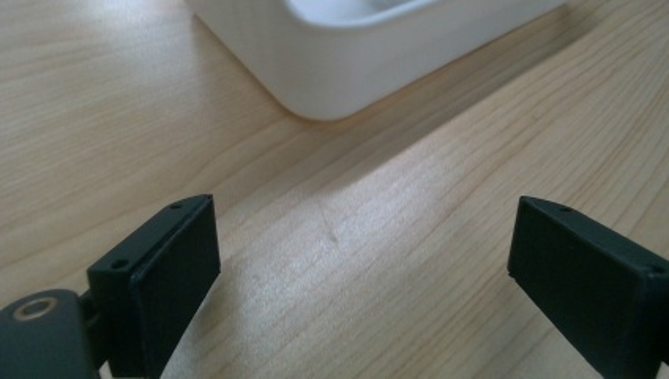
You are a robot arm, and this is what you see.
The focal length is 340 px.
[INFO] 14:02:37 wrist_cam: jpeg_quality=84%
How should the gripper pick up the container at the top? Grip it gently by its rim.
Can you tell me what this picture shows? Two dark gripper fingers reach over a pale wood-grain surface, with part of a white, round-cornered container at the top.
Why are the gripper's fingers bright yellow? They aren't; they're black or very dark.
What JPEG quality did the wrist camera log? 84%
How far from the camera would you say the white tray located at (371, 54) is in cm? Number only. 11.2
